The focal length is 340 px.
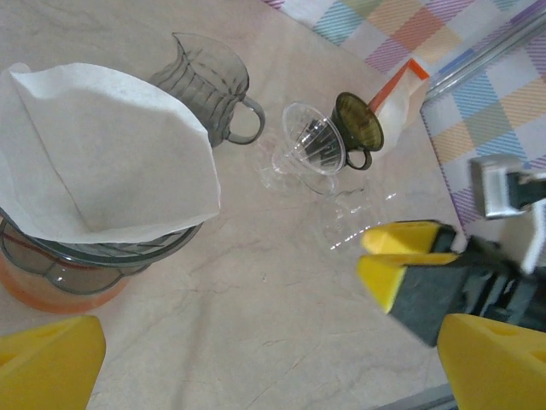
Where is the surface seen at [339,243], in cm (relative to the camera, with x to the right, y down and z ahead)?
(10.6, 5.6, 49.9)

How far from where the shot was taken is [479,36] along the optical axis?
0.80 m

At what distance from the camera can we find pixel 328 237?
1.608 feet

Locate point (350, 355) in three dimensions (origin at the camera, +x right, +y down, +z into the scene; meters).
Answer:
(0.106, 0.192, 0.428)

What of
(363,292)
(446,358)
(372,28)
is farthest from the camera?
(372,28)

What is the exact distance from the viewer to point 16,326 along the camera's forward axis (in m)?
0.25

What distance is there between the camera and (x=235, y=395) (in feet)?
1.05

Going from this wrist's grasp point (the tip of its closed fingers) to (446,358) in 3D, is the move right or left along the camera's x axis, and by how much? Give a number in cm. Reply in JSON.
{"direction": "right", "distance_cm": 4.8}

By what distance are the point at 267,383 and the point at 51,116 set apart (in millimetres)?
311

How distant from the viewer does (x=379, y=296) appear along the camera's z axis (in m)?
0.22

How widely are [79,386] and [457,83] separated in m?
1.04

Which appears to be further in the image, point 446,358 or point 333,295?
point 333,295

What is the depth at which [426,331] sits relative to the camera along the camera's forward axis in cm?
21.0

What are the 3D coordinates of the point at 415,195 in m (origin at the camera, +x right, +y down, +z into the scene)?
(0.311, -0.023, 0.707)

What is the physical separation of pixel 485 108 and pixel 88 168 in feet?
3.09

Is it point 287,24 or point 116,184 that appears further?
point 287,24

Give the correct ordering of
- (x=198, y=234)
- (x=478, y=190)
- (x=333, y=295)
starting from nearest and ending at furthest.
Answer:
(x=478, y=190) < (x=198, y=234) < (x=333, y=295)

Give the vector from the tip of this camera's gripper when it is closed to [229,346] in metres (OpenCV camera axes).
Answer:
(-0.040, 0.106, 0.245)

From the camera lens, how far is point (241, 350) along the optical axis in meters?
0.34

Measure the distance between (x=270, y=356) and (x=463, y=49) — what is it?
87.2 centimetres

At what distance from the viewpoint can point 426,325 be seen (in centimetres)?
20.9

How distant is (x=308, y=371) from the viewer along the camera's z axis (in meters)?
0.38

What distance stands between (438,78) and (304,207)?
0.68m

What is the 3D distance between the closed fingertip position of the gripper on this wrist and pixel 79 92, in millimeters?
152

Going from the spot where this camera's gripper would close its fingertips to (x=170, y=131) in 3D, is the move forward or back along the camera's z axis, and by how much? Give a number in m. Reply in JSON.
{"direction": "forward", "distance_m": 0.102}

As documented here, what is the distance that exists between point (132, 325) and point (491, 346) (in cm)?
28.8

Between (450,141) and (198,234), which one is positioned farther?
(450,141)
